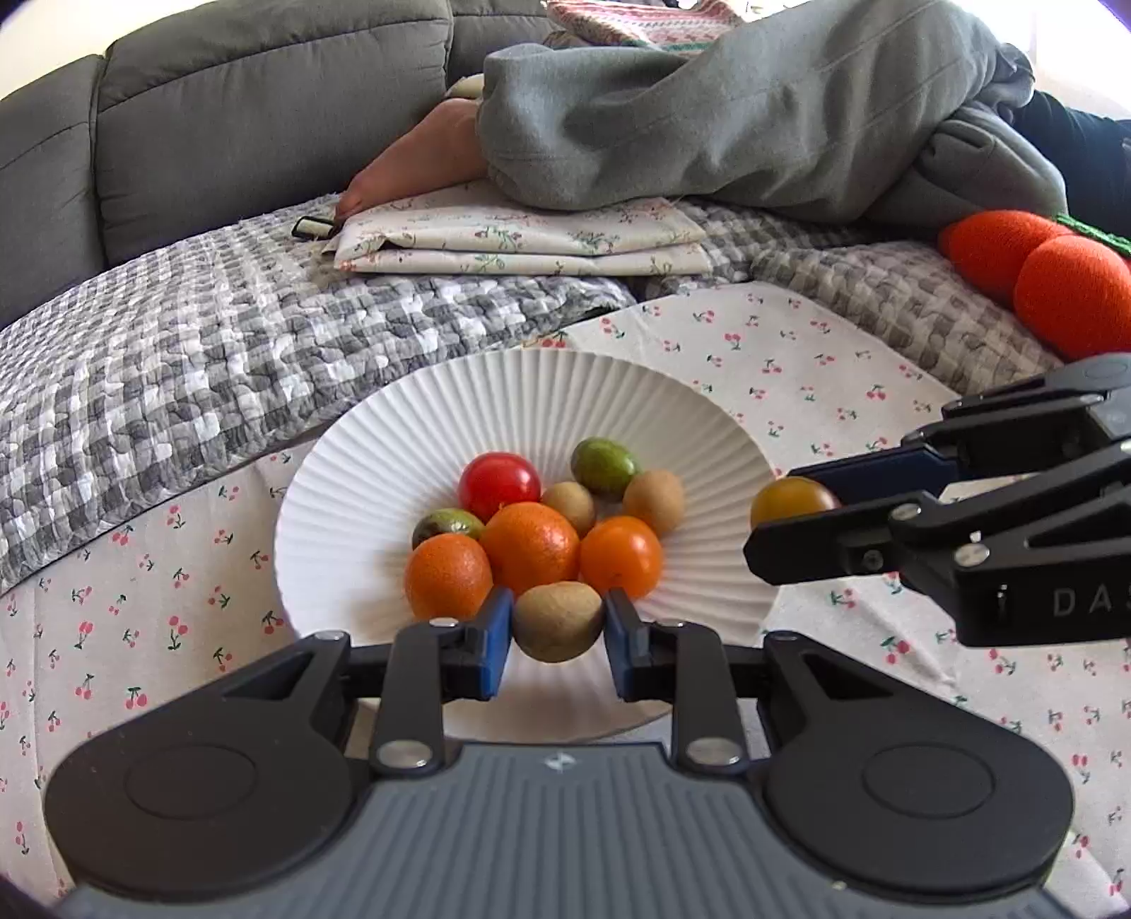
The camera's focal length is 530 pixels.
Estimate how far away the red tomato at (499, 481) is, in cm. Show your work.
Physical size ≈ 3.8 cm
Endpoints: (456, 499), (534, 467)
Size in the image = √((534 - 456)² + (499 - 467)²) = 84 px
Depth = focal length · physical size / size in the image = 530 · 3.8 / 84 = 24.0 cm
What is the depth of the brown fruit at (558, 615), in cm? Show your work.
Physical size ≈ 2.3 cm
Endpoints: (558, 582), (558, 663)
Size in the image = 663 - 582 = 81 px
Depth = focal length · physical size / size in the image = 530 · 2.3 / 81 = 15.0 cm
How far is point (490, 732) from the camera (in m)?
0.144
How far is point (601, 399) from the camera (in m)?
0.279
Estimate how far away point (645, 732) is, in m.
0.179
